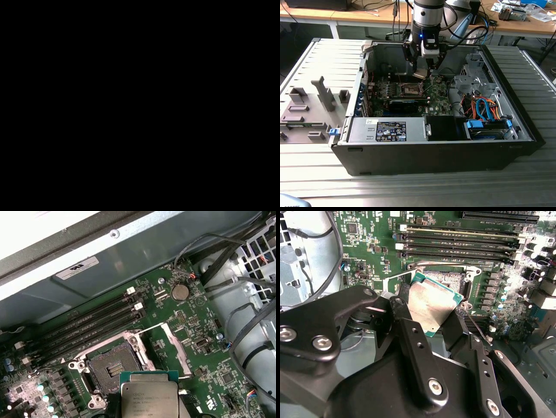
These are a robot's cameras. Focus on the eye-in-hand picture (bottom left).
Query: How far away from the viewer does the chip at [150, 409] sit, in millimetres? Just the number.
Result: 141
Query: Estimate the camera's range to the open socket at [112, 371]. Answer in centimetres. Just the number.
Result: 24.9
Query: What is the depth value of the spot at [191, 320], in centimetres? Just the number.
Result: 25.4
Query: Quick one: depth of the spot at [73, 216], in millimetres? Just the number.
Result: 272
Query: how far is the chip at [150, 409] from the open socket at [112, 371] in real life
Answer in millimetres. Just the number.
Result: 115
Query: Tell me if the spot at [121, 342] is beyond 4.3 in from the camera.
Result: Yes
